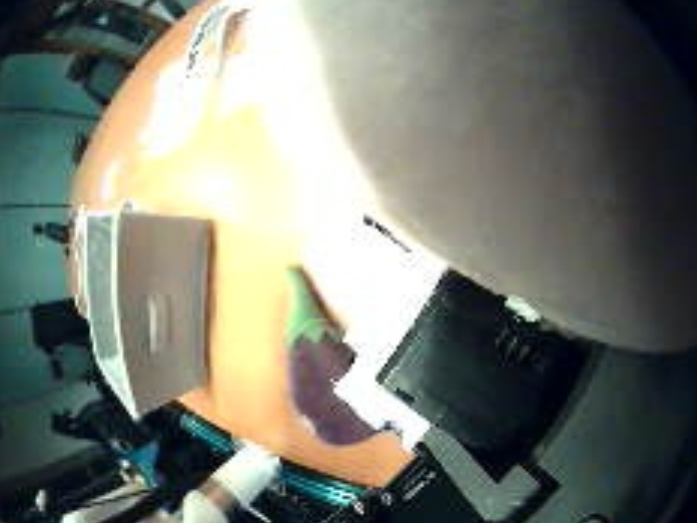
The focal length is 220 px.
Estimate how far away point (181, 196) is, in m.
0.381
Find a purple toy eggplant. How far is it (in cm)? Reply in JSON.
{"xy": [319, 356], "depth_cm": 21.8}
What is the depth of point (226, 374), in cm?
37.9
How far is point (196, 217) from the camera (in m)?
0.316
